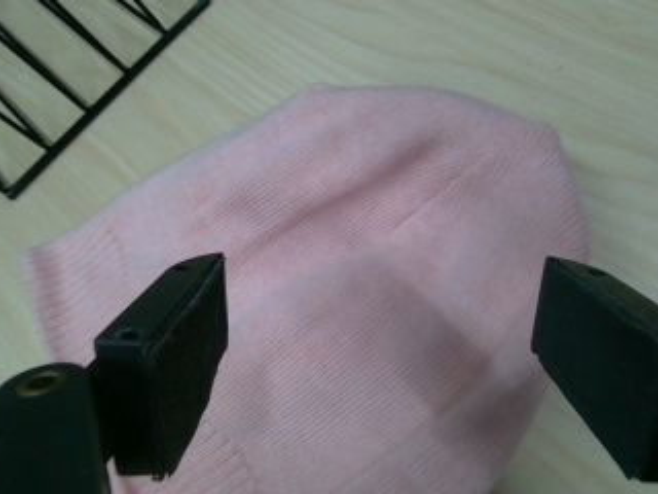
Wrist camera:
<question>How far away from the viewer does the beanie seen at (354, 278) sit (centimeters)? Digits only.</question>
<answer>16.7</answer>
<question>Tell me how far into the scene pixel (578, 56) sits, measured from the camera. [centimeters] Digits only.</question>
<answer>19.8</answer>
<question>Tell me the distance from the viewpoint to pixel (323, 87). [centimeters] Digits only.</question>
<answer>18.0</answer>
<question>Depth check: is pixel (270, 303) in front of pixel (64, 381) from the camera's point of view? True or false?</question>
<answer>false</answer>
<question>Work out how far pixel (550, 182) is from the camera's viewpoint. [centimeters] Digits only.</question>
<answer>15.7</answer>
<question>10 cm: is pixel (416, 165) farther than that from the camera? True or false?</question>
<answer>true</answer>
